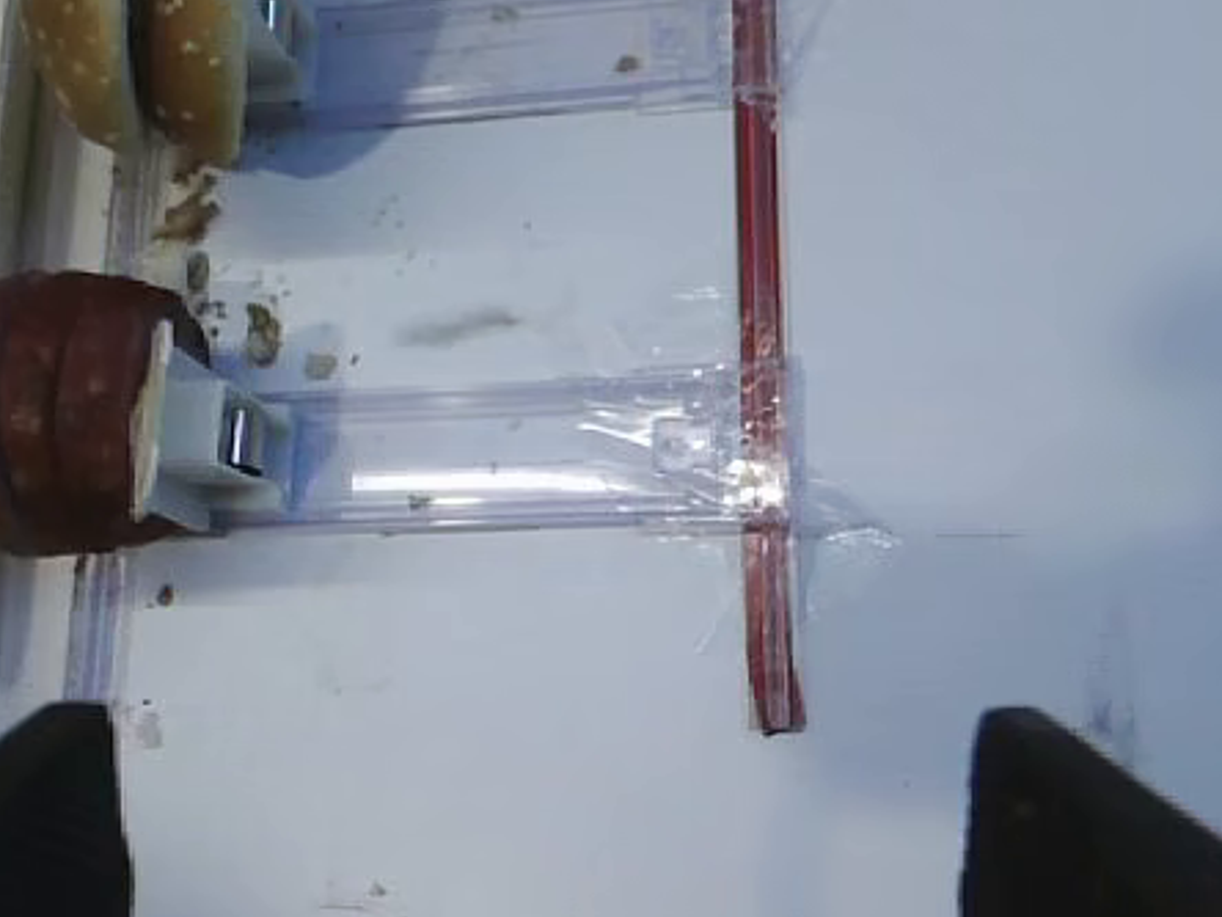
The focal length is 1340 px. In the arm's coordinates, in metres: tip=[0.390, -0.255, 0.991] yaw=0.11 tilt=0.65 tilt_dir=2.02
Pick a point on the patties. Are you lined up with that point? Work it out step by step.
Patties: at (48, 408)
Spot straight below the gripper: (745, 780)
Error right in the picture ≈ -0.140 m
Error up in the picture ≈ 0.077 m
Picture right, in the arm's axes = (cos(yaw), sin(yaw)) = (cos(0.11), sin(0.11)) = (0.994, 0.110)
Picture up, in the arm's axes = (-sin(yaw), cos(yaw)) = (-0.110, 0.994)
Move = error right × picture right + error up × picture up = -0.140 × (0.994, 0.110) + 0.077 × (-0.110, 0.994) = (-0.148, 0.061) m
Target = tip + move = (0.390, -0.255) + (-0.148, 0.061) = (0.242, -0.194) m
Distance to move = √((-0.148)² + 0.061²) = 0.160 m
Lined up (within 0.02 m)? 0.160 ≥ 0.02, so no
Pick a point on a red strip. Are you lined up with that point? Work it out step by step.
Red strip: at (758, 232)
Spot straight below the gripper: (745, 780)
Error right in the picture ≈ 0.007 m
Error up in the picture ≈ 0.130 m
Picture right, in the arm's axes = (cos(yaw), sin(yaw)) = (cos(0.11), sin(0.11)) = (0.994, 0.110)
Picture up, in the arm's axes = (-sin(yaw), cos(yaw)) = (-0.110, 0.994)
Move = error right × picture right + error up × picture up = 0.007 × (0.994, 0.110) + 0.130 × (-0.110, 0.994) = (-0.007, 0.130) m
Target = tip + move = (0.390, -0.255) + (-0.007, 0.130) = (0.383, -0.125) m
Distance to move = √((-0.007)² + 0.130²) = 0.130 m
Lined up (within 0.02 m)? 0.130 ≥ 0.02, so no
